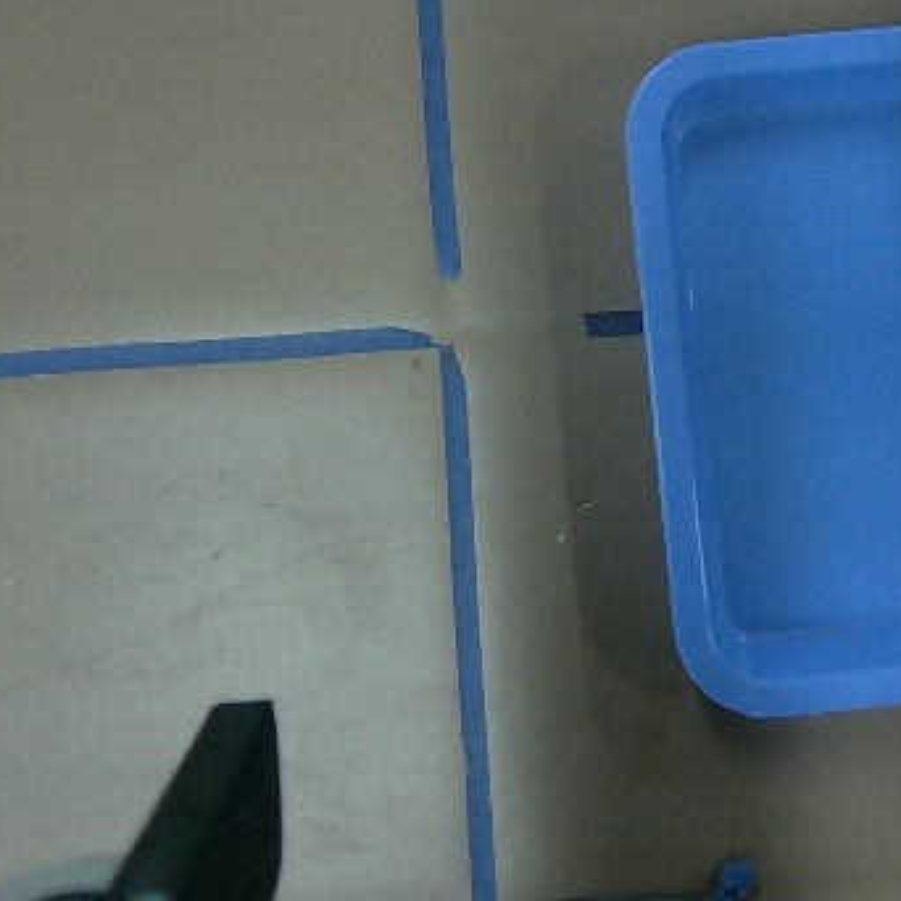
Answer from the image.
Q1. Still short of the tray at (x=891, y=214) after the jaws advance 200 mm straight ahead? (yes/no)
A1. Yes.

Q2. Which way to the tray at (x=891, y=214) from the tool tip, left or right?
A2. Right, that's it.

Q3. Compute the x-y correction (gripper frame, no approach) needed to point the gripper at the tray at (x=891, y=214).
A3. Shift 123 mm to the right and 42 mm up.

